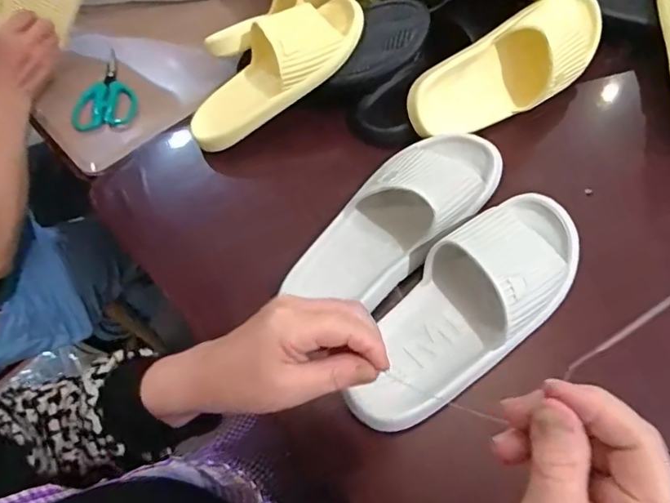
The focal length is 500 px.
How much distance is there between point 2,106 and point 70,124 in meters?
0.080

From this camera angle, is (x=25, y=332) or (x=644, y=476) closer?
(x=644, y=476)

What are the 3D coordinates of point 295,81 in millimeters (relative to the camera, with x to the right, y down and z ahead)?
(-46, -200, 598)

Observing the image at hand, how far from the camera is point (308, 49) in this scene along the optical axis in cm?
58.7

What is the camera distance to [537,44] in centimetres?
54.5

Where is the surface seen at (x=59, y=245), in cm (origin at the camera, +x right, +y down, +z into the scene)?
(-49.3, -1.1, 94.2)

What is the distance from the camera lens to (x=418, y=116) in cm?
58.2

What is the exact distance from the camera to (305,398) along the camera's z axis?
0.310 m

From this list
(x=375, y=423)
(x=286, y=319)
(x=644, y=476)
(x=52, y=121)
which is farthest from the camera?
(x=52, y=121)

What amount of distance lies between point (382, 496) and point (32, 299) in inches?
27.21

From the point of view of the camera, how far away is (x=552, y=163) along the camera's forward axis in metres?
0.575

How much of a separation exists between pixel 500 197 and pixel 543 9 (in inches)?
8.71

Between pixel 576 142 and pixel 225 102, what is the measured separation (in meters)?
0.429

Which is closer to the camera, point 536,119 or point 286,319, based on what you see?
point 286,319

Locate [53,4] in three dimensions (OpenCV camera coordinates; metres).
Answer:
(-0.388, -0.342, 0.725)

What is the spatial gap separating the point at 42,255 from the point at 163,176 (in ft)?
1.326

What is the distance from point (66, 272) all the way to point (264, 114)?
21.78 inches

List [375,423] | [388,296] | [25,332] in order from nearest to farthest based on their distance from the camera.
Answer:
[375,423], [388,296], [25,332]

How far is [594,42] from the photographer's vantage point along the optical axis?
1.974 feet

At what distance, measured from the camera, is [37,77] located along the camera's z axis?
69.8 centimetres

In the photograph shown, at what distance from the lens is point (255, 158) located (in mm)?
672

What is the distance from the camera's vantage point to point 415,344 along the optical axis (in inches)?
18.07

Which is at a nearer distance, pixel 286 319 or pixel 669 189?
pixel 286 319
